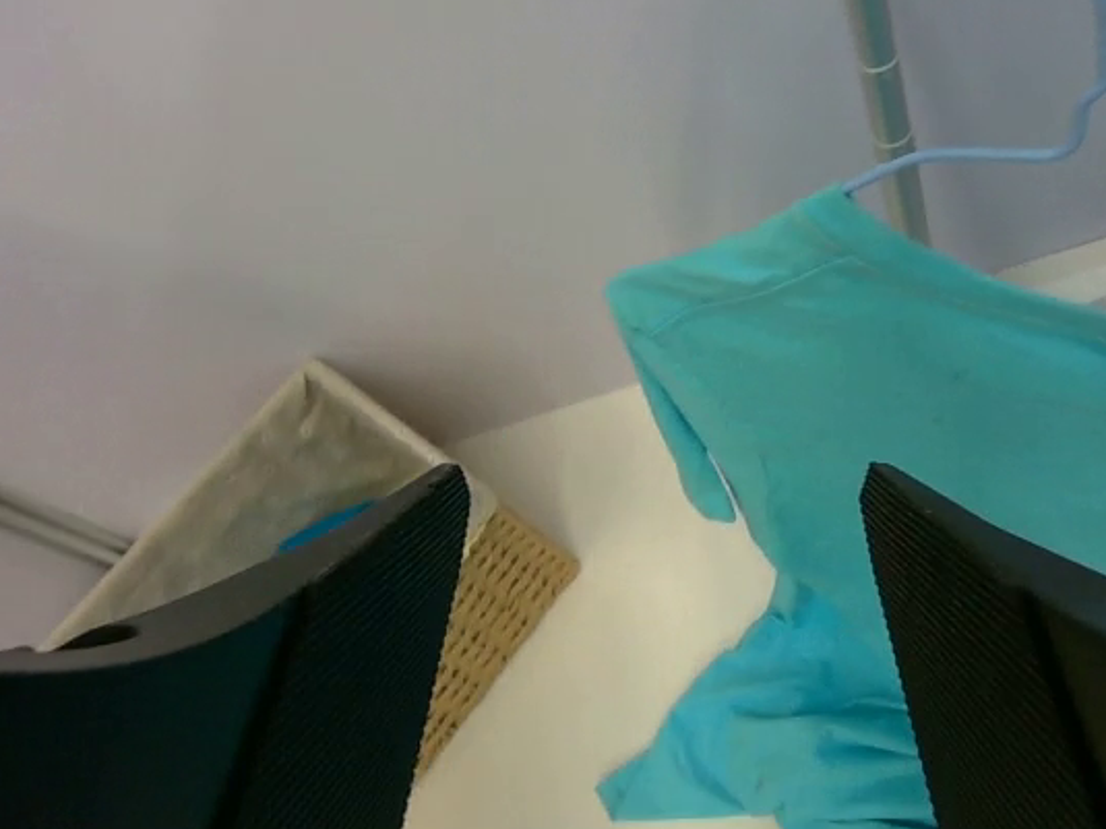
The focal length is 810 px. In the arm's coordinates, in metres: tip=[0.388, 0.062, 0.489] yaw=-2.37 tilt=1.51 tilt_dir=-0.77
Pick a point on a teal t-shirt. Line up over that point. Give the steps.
Teal t-shirt: pixel (809, 348)
Where the gripper would land: (945, 820)
Offset right in the image ≈ 0.005 m (measured parallel to the ground, though from here the point appears left of the landing spot)
Offset up in the image ≈ 0.143 m
Image right, in the arm's axes = (cos(yaw), sin(yaw)) = (cos(-2.37), sin(-2.37)) = (-0.717, -0.697)
Image up, in the arm's axes = (-sin(yaw), cos(yaw)) = (0.697, -0.717)
Move = offset right * image right + offset up * image up = 0.005 * (-0.717, -0.697) + 0.143 * (0.697, -0.717) = (0.096, -0.106) m
New position = tip + move = (0.388, 0.062) + (0.096, -0.106) = (0.484, -0.044) m
Distance to move = sqrt(0.096^2 + (-0.106)^2) = 0.143 m
Lined up before the move (within 0.02 m)? 0.143 >= 0.02, so no
